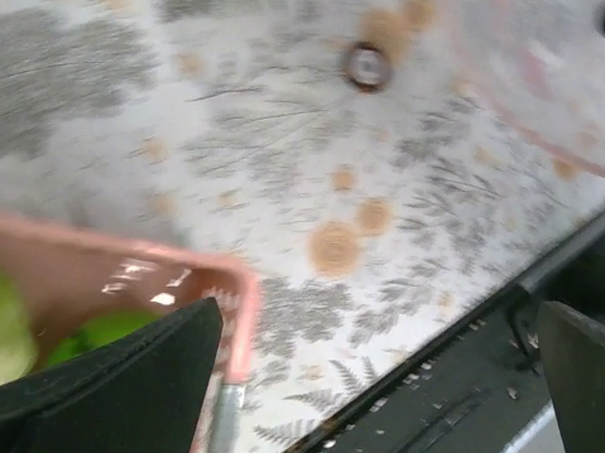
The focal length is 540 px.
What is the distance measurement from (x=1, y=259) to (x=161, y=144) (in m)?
0.11

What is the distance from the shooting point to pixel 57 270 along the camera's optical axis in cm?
34.2

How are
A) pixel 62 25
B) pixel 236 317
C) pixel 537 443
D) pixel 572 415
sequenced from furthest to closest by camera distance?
pixel 537 443 > pixel 62 25 > pixel 236 317 > pixel 572 415

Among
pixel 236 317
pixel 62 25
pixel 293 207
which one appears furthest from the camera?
pixel 293 207

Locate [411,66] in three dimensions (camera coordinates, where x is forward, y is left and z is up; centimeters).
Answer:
(43.7, -8.9, 13.1)

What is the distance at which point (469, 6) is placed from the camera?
18.11 inches

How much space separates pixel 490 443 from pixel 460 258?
0.17 m

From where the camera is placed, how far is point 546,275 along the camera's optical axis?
1.578ft

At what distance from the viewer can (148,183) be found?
14.42 inches

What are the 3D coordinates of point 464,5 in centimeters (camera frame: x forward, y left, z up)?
(45.8, -14.0, 19.1)

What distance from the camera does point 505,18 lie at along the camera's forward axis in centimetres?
47.5

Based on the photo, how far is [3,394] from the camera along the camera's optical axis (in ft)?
0.29

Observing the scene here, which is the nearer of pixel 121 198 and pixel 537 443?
pixel 121 198

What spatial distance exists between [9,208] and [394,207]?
0.845ft

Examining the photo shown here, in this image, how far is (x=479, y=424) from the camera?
45.4 cm

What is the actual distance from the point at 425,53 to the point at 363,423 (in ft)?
0.99

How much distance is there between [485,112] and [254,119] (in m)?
0.21

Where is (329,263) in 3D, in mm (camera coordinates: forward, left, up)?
(409, -21, -28)

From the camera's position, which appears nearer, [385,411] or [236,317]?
[236,317]

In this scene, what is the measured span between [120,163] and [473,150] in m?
0.28

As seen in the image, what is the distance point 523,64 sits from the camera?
1.580ft

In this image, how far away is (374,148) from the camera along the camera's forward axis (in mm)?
425
